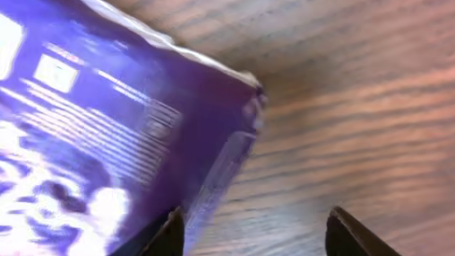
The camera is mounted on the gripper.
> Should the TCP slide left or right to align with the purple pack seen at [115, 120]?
left
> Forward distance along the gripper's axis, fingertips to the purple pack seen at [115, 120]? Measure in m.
approximately 0.009 m
